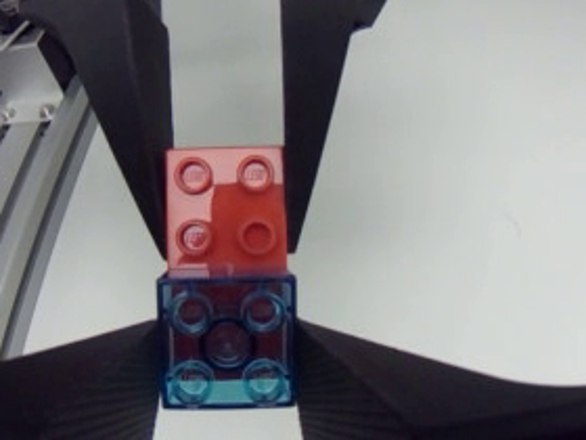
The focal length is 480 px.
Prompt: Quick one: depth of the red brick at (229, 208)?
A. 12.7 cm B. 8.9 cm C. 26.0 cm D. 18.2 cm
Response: A

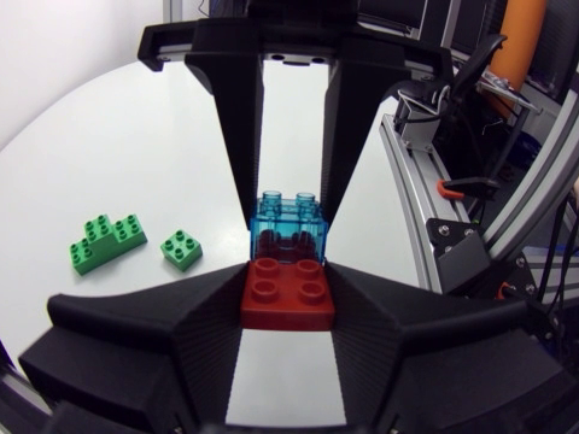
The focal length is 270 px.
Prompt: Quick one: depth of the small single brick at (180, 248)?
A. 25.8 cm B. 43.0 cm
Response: A

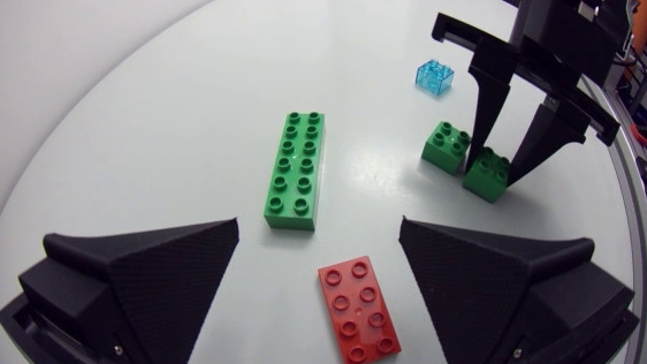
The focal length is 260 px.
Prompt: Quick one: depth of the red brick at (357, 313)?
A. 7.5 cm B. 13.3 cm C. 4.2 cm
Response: B

